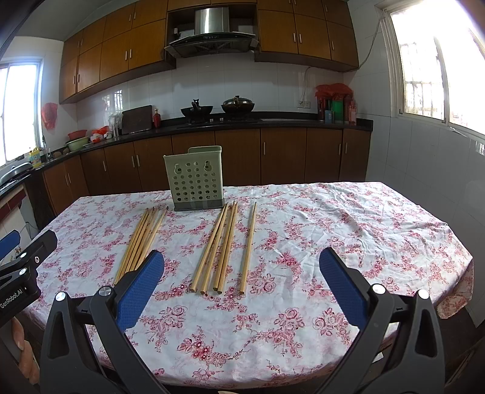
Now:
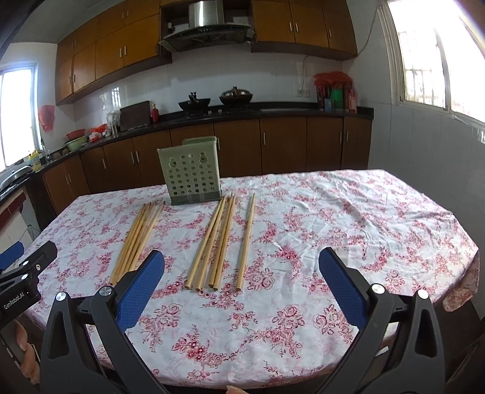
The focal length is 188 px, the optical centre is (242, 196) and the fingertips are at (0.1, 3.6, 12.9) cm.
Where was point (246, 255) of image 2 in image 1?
[248, 261]
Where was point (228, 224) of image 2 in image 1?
[231, 231]
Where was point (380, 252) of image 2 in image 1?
[376, 260]
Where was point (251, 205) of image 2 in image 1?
[253, 214]
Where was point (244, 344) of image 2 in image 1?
[248, 344]
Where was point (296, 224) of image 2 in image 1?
[296, 233]
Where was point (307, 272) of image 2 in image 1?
[306, 277]
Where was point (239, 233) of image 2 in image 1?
[242, 240]
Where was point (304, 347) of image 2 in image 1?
[304, 347]
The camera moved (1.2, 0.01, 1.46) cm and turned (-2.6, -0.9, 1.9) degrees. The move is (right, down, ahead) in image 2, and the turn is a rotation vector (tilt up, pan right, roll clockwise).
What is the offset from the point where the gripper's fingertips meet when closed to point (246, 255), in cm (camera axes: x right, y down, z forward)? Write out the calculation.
In image 1: (248, 261)
Lens distortion: small
With the camera's turn undone = (248, 261) rotated by (2.6, 0.9, -1.9) degrees = (253, 251)
Disparity in x = 253 - 246 = 7 px, too small to triangulate
Estimated depth ≈ 27.6 cm
Right of the camera ≈ 0.7 cm
Down from the camera ≈ 9.0 cm
Offset = (right, down, depth) - fingertips = (0.7, 9.0, 27.6) - (0.1, 3.6, 12.9) = (0.6, 5.4, 14.7) cm
If I closed now, would that point be between the fingertips? no
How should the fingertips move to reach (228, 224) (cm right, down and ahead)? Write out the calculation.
In image 1: (231, 231)
Lens distortion: small
With the camera's turn undone = (231, 231) rotated by (2.6, 0.9, -1.9) degrees = (235, 223)
Disparity in x = 235 - 228 = 7 px, too small to triangulate
Estimated depth ≈ 34.4 cm
Right of the camera = (x - centre x) * depth / focal length = (228 - 242) * 34.4 / 188 = -2.6 cm
Down from the camera = (y - centre y) * depth / focal length = (224 - 196) * 34.4 / 188 = 5.1 cm
Offset = (right, down, depth) - fingertips = (-2.6, 5.1, 34.4) - (0.1, 3.6, 12.9) = (-2.7, 1.5, 21.5) cm
If I closed now, would that point be between the fingertips? no
